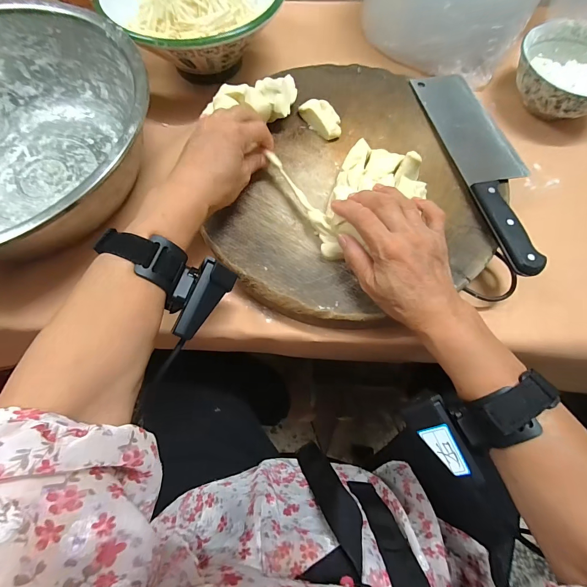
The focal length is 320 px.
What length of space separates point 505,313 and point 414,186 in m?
0.172

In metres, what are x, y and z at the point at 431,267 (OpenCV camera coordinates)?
(0.117, -0.022, 0.269)

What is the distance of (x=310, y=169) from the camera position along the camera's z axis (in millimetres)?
371

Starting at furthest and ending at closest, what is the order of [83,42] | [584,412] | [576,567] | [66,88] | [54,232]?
[584,412], [66,88], [83,42], [54,232], [576,567]

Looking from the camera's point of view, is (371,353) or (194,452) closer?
(371,353)

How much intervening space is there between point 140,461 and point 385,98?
46.7 cm

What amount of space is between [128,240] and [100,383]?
10.4cm

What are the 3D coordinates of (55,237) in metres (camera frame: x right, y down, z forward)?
(-0.241, -0.057, 0.322)

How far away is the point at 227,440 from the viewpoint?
0.448 meters

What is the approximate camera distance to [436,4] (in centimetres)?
40.5

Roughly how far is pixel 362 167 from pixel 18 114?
1.582 ft

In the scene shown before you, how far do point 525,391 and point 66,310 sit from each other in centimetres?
31.6

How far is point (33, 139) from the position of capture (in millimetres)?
437

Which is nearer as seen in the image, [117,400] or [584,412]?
[117,400]

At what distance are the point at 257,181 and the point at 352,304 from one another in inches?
7.00

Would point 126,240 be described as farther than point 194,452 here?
No

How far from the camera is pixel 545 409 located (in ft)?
0.739

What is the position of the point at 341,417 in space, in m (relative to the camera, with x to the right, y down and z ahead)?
(0.144, 0.372, 0.951)

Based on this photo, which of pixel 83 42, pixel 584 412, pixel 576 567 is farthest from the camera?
pixel 584 412

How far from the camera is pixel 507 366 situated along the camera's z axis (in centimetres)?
24.5

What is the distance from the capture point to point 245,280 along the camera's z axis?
324 millimetres

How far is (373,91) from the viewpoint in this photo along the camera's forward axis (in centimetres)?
41.6

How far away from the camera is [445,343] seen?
10.08 inches
